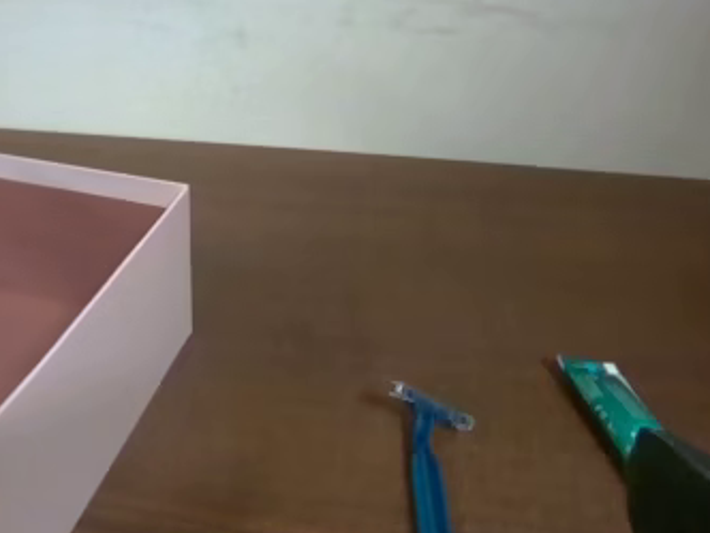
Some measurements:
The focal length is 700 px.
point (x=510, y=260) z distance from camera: 49.5 centimeters.
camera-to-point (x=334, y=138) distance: 62.1 centimeters.
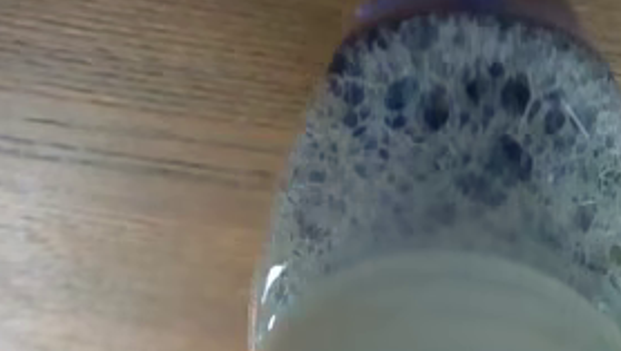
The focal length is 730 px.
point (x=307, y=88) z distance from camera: 18.7 centimeters.
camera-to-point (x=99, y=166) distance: 21.1 centimeters.
